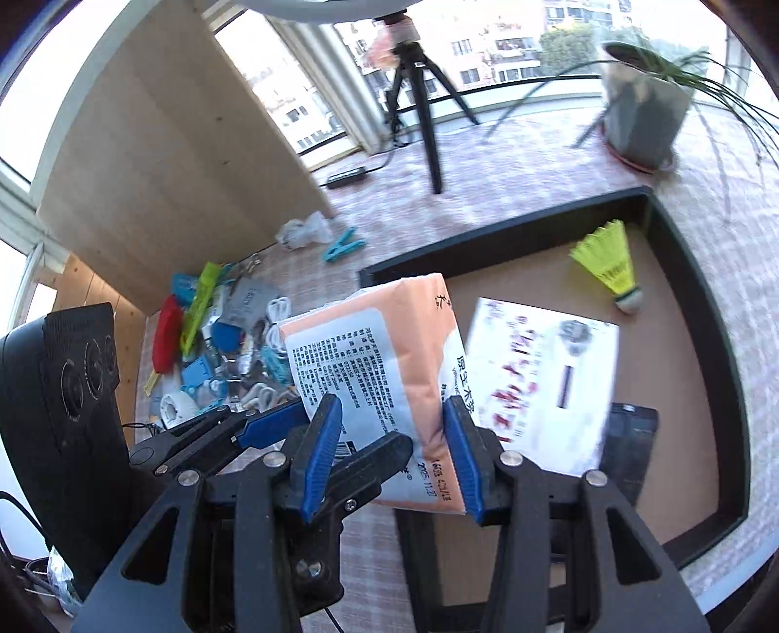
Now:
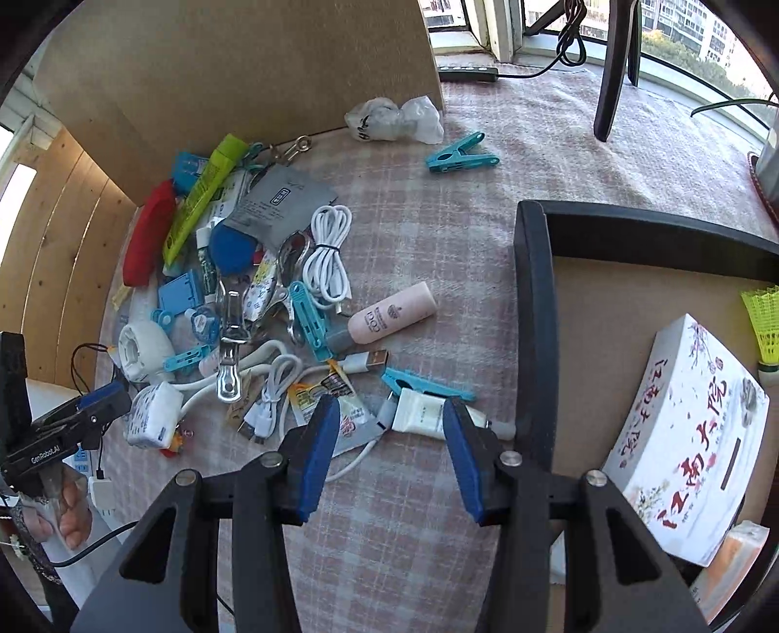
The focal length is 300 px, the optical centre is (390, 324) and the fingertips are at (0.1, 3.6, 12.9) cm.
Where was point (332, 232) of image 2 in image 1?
[279, 314]
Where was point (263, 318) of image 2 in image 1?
[250, 371]
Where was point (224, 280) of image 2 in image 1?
[225, 355]
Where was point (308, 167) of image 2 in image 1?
[262, 275]
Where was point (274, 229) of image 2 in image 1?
[248, 319]
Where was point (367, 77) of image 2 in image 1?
[280, 206]
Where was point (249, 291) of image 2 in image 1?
[240, 358]
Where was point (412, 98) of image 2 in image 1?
[310, 214]
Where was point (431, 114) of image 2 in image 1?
[322, 224]
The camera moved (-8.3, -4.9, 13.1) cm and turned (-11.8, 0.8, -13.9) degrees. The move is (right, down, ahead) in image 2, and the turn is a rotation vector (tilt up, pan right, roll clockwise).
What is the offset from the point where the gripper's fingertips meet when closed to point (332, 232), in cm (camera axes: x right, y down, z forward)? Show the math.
Same point in image 1: (279, 314)
Lens distortion: too large to triangulate
Depth ≈ 20.5 cm
Right of the camera ≈ -4.1 cm
Down from the camera ≈ -6.6 cm
Offset = (right, down, depth) - fingertips = (-4.1, -6.6, 20.5) - (0.1, 3.6, 12.9) = (-4.2, -10.2, 7.6) cm
Would the fingertips close on that exact spot? no
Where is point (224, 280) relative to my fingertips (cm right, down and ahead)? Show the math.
Same point in image 1: (225, 355)
Lens distortion: too large to triangulate
Depth ≈ 20.4 cm
Right of the camera ≈ -12.7 cm
Down from the camera ≈ -3.4 cm
Offset = (right, down, depth) - fingertips = (-12.7, -3.4, 20.4) - (0.1, 3.6, 12.9) = (-12.8, -7.0, 7.5) cm
Would the fingertips close on that exact spot? no
